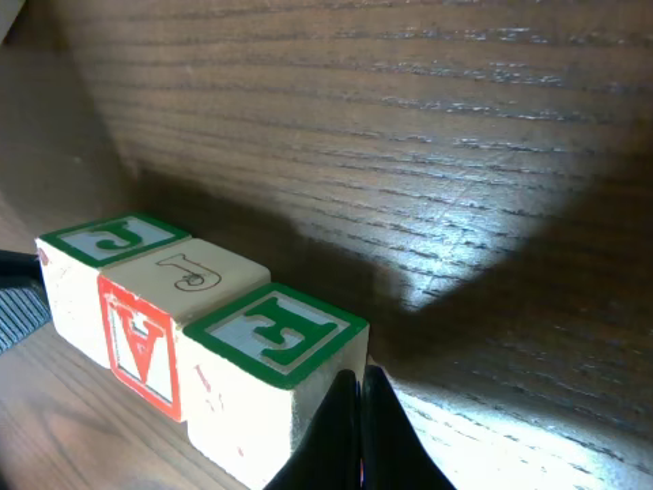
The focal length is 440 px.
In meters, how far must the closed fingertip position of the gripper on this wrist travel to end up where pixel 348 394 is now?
0.017

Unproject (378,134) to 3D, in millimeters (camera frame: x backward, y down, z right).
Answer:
(-86, -22, 10)

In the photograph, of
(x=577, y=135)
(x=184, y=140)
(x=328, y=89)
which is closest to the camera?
(x=577, y=135)

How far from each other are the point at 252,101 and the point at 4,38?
0.121m

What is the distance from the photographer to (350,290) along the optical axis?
0.330 ft

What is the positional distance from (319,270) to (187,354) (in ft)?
0.111

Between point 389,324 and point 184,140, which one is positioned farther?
point 184,140

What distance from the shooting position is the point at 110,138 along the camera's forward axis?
140mm

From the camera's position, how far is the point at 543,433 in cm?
8.3

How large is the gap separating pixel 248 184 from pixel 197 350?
0.042 m

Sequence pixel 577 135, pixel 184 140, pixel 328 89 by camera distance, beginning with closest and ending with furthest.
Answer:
pixel 577 135 → pixel 328 89 → pixel 184 140

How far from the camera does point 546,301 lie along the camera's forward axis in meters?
0.075

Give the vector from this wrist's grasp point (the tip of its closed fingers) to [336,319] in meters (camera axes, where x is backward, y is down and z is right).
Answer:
(-0.005, -0.018, -0.003)

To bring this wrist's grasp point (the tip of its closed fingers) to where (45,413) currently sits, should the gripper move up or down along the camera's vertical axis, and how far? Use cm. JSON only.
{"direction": "down", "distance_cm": 6.4}

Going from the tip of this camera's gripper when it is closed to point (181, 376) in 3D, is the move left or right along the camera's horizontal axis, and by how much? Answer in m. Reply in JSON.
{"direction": "left", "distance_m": 0.036}

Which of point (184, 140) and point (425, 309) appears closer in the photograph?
point (425, 309)

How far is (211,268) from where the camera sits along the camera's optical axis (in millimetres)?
112

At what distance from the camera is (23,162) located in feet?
0.597

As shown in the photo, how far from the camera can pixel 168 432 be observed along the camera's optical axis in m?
0.178

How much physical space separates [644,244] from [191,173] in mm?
105

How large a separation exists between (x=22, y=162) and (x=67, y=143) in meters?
0.041

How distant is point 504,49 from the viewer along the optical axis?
0.068 metres

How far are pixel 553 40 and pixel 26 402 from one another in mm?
334

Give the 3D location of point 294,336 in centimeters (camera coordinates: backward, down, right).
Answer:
(-9.3, 1.9, -0.7)

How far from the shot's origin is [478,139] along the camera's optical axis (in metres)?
0.074

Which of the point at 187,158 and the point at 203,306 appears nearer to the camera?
the point at 203,306

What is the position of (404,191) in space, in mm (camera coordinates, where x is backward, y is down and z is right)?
(-86, -11, 15)
